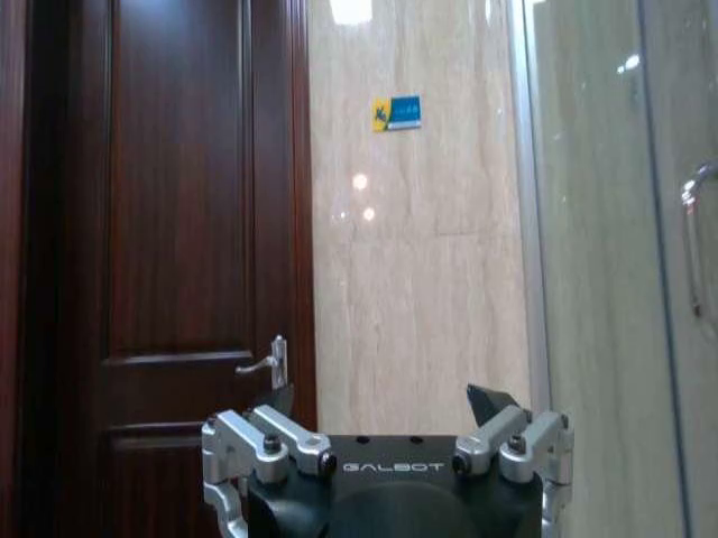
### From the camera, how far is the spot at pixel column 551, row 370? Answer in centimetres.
Estimated at 78.9 centimetres.

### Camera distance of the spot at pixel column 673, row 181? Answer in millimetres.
Depth: 439 millimetres.

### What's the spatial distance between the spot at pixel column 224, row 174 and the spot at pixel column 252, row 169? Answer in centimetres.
approx 7.8 centimetres

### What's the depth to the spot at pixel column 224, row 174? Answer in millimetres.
It's roughly 990 millimetres from the lens.

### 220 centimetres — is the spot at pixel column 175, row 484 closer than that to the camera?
yes

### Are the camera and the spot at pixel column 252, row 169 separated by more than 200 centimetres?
no

